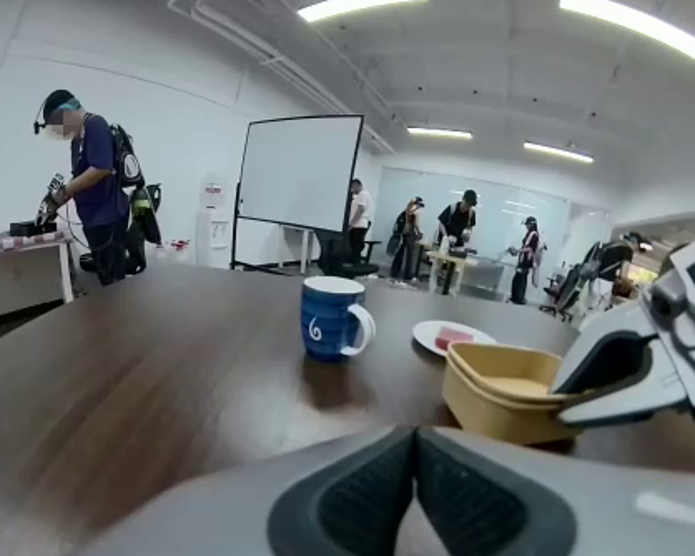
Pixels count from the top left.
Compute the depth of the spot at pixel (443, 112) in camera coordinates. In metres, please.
4.70
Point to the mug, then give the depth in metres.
(331, 320), 0.29 meters
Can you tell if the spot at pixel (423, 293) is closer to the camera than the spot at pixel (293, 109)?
yes
